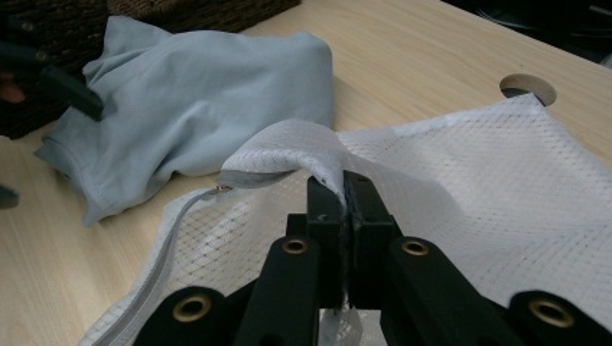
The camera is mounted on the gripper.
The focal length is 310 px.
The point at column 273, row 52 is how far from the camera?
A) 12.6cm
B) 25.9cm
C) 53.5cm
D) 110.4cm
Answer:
B
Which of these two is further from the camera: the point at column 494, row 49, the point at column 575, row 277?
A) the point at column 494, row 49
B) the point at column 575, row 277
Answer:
A
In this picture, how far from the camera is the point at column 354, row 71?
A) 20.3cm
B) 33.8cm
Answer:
B
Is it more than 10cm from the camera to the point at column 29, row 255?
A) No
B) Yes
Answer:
B
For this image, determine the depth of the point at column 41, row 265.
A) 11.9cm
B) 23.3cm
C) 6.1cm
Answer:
B
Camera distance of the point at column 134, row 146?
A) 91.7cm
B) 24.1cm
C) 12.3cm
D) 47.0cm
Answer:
B
